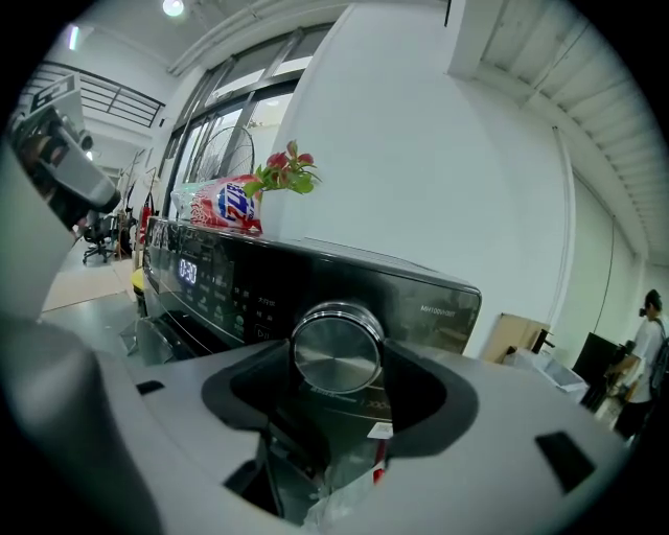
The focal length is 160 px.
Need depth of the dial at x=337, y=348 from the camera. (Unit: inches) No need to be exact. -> Depth: 4 inches.
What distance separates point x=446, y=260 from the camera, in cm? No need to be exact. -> Depth: 77 centimetres.
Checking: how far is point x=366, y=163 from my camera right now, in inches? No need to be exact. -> 33 inches, roughly.
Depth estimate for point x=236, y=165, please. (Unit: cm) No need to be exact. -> Approximately 143 centimetres.
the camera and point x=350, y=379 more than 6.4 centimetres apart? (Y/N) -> Y
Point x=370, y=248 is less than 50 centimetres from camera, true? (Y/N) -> N
